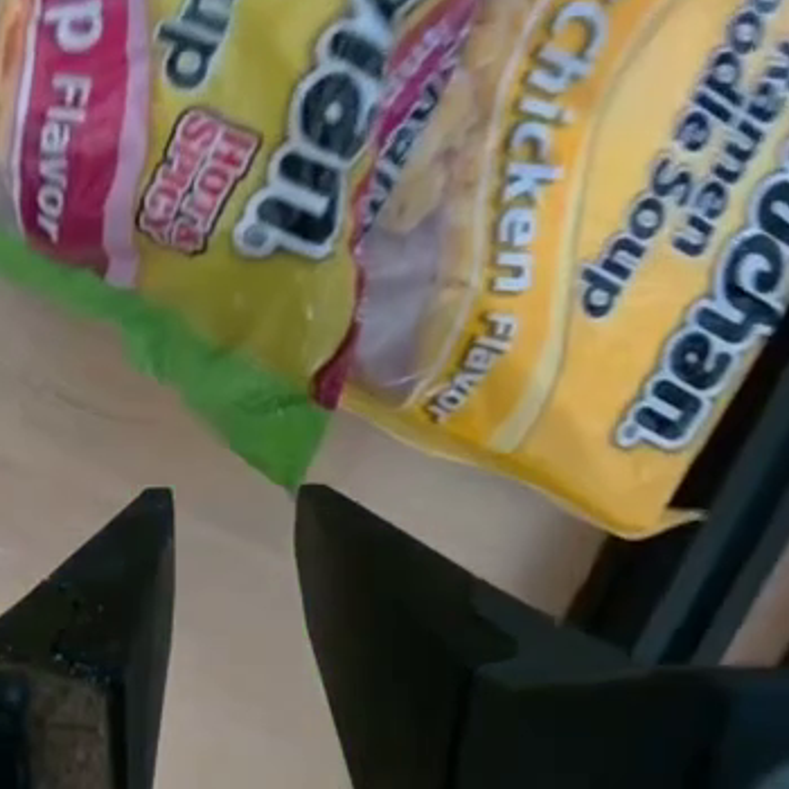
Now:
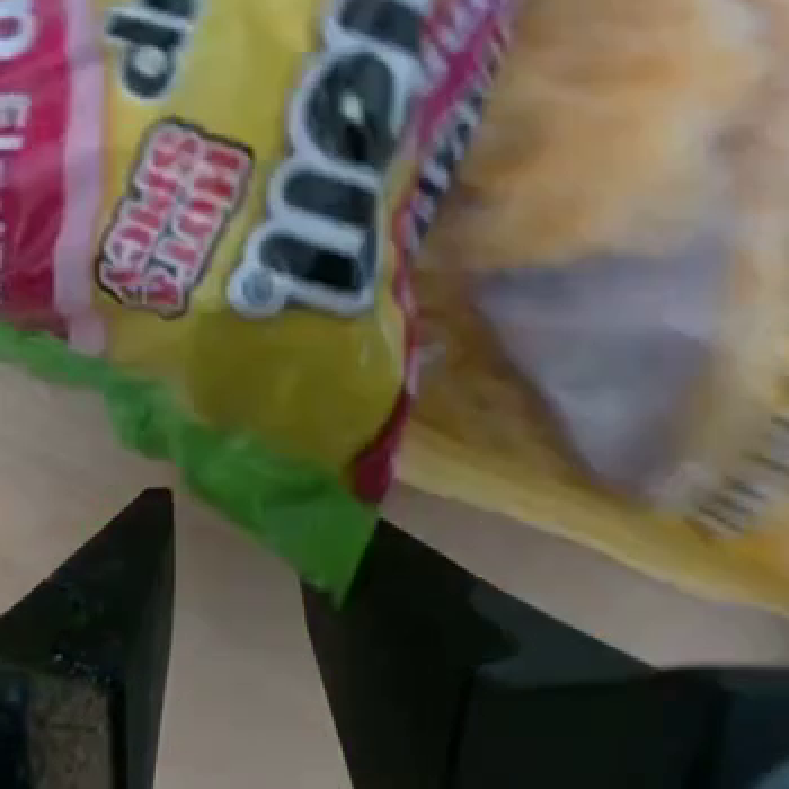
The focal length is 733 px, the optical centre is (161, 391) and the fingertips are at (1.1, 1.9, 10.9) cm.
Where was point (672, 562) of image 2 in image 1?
[419, 438]
